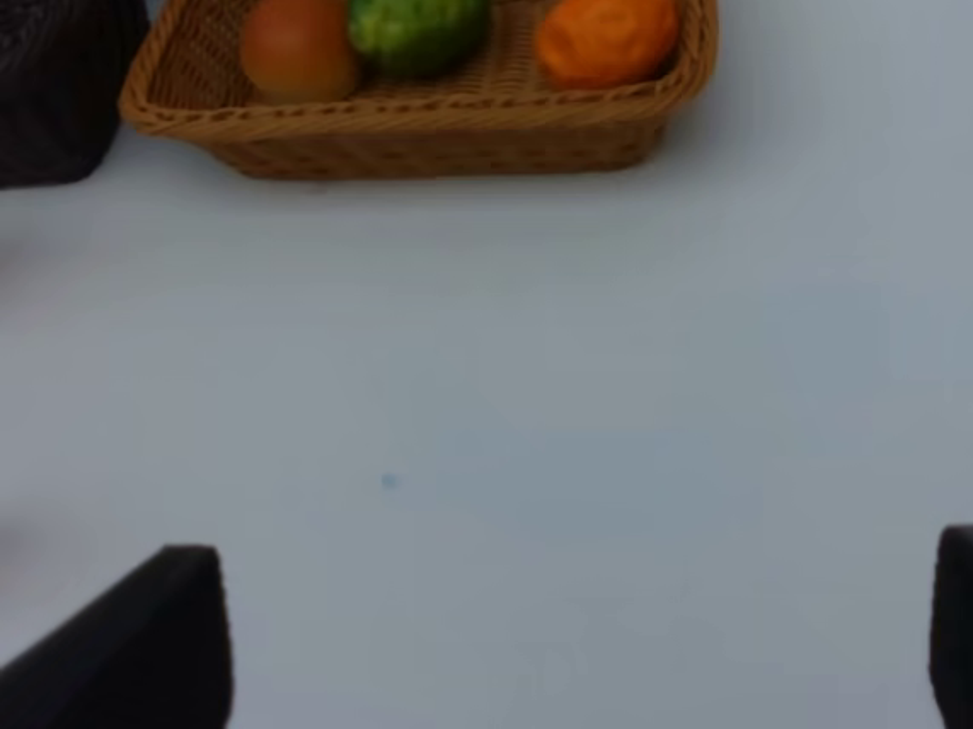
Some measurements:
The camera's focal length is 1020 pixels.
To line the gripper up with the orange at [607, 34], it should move 29 mm right and 15 mm up.
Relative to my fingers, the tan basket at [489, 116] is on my left.
